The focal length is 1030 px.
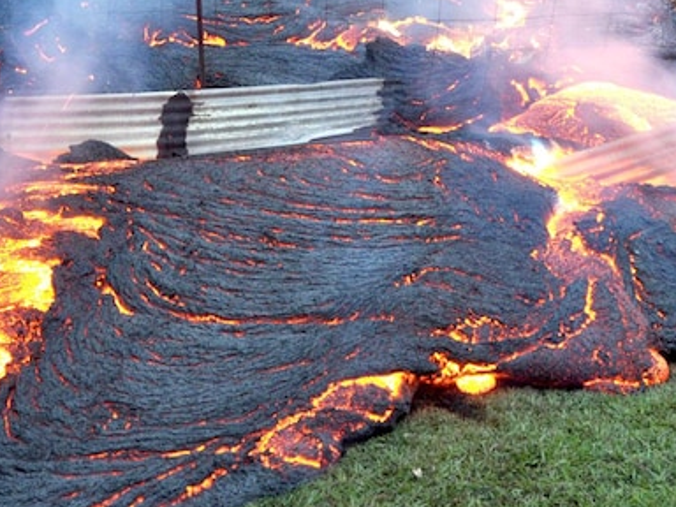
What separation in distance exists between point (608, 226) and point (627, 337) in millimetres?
977

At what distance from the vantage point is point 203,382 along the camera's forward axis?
4.49 meters

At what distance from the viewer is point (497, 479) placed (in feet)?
13.3

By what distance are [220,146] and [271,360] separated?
339cm

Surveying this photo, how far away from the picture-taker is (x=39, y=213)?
577cm

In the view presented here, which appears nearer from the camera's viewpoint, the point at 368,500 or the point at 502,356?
the point at 368,500

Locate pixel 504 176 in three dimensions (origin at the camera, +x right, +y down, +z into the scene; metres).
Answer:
(0.99, -0.46, 6.20)

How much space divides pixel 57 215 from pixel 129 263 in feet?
2.58

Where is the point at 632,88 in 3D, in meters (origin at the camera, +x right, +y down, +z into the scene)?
(2.35, -1.32, 8.28)

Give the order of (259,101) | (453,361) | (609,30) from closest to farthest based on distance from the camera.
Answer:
(453,361), (259,101), (609,30)

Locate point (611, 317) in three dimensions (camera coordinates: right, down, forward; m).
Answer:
(1.34, 0.31, 5.16)

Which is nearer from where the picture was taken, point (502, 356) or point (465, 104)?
point (502, 356)

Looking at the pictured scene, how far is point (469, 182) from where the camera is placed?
607cm

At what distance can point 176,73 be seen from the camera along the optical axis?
8411 millimetres

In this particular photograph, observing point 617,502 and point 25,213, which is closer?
point 617,502

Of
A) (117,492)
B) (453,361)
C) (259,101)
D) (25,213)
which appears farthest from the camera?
(259,101)

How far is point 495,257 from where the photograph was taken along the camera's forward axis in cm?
547

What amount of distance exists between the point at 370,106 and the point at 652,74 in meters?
2.39

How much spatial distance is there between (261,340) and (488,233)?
1.56m

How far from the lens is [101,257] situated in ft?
17.3

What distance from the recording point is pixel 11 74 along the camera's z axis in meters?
8.38

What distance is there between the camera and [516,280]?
5328 millimetres

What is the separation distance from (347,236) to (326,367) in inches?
45.8
